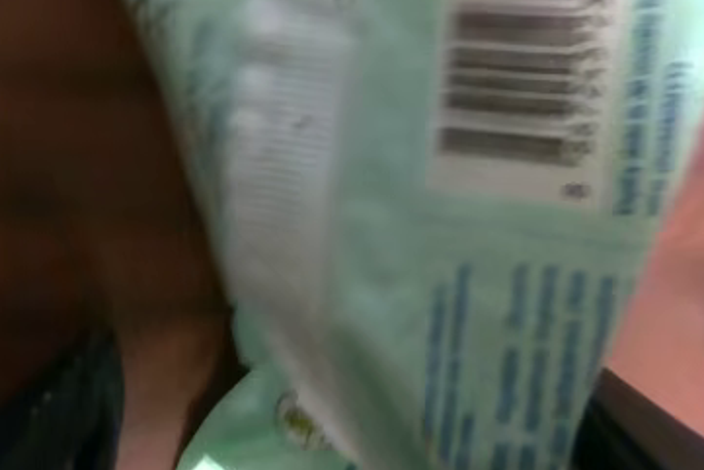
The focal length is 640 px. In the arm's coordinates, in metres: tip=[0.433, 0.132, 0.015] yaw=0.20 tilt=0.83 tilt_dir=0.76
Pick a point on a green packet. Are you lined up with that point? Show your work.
Green packet: pixel (457, 225)
Where the gripper would land if lowered straight down: (209, 339)
Gap right in the image ~ -0.007 m (measured parallel to the ground, though from here the point appears right of the landing spot)
Gap up in the image ~ 0.027 m
Image right, in the arm's axes = (cos(yaw), sin(yaw)) = (cos(0.20), sin(0.20)) = (0.980, 0.199)
Image up, in the arm's axes = (-sin(yaw), cos(yaw)) = (-0.199, 0.980)
Move = gap right * image right + gap up * image up = -0.007 * (0.980, 0.199) + 0.027 * (-0.199, 0.980) = (-0.012, 0.025) m
Target = tip + move = (0.433, 0.132) + (-0.012, 0.025) = (0.421, 0.157) m
Distance to move = sqrt((-0.012)**2 + 0.025**2) = 0.028 m
Lined up (within 0.02 m)? 0.028 >= 0.02, so no
